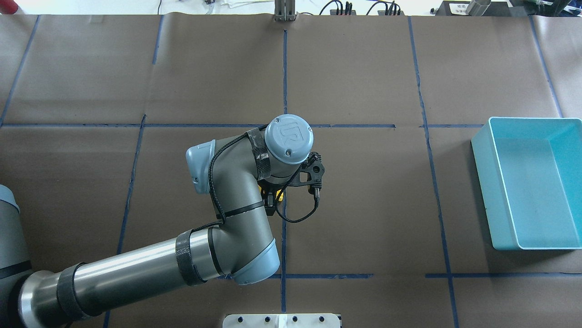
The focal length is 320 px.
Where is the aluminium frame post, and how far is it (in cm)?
(279, 7), 98.7 cm
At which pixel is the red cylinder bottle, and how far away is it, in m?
(7, 7), 1.141 m
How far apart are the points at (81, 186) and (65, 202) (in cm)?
5.4
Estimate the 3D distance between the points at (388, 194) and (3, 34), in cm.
126.2
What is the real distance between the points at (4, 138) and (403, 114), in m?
1.111
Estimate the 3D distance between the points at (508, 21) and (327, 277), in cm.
100.1
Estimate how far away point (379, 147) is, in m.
0.881
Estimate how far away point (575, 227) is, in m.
0.800
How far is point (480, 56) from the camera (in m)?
0.987
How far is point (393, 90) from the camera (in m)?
0.942
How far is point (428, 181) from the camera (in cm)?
84.7
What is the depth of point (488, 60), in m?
0.982
